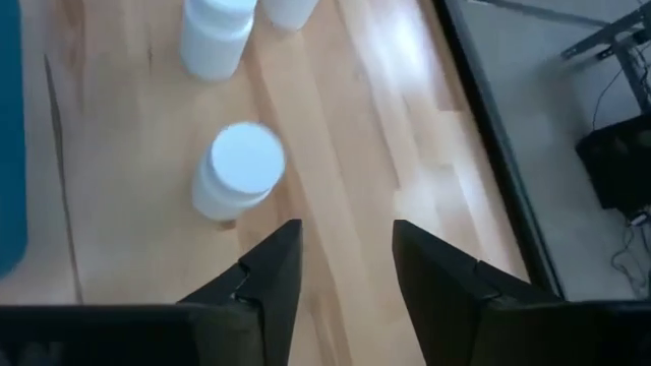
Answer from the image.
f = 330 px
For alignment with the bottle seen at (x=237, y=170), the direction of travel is left.
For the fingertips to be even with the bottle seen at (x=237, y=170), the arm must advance 0.05 meters.
